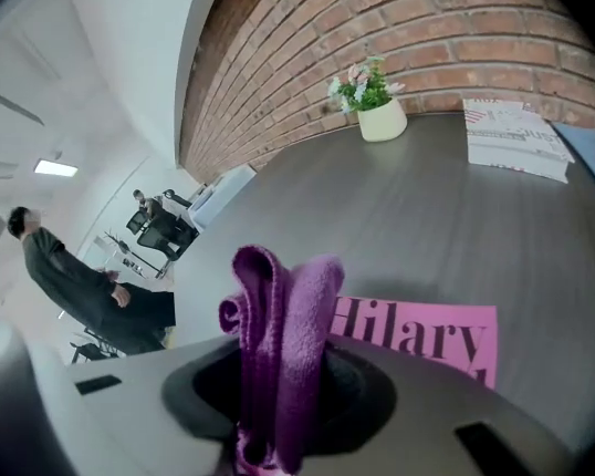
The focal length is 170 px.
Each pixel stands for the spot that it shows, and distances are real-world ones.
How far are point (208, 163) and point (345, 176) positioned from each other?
6.812ft

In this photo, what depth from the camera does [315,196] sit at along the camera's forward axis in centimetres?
34.6

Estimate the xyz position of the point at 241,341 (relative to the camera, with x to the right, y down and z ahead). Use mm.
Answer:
(-27, 52, 71)

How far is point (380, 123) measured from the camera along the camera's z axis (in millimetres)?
325

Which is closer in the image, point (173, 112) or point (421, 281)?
point (421, 281)

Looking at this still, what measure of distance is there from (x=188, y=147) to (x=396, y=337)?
258.7cm

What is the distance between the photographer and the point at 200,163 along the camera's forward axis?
2.02 metres

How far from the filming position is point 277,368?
7.0cm

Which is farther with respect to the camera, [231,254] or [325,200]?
[231,254]

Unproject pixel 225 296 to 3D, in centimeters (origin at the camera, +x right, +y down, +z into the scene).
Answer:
(-13.8, 11.1, 28.9)

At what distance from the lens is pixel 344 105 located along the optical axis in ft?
1.02

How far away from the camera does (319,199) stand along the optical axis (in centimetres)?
33.1

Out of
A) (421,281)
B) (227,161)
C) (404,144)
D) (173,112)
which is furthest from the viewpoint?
(227,161)

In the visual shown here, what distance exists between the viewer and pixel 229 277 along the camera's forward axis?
32.3cm

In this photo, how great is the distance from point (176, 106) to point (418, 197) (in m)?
1.52

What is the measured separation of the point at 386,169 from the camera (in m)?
0.28

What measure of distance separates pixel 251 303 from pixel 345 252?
166 millimetres

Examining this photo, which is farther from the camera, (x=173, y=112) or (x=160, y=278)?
(x=160, y=278)

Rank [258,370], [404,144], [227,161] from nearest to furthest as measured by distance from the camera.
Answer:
[258,370]
[404,144]
[227,161]

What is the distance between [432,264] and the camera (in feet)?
0.48

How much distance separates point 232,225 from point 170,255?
2183 millimetres

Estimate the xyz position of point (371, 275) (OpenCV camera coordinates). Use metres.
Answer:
(0.083, 0.040, 0.178)

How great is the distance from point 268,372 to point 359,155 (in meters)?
0.43
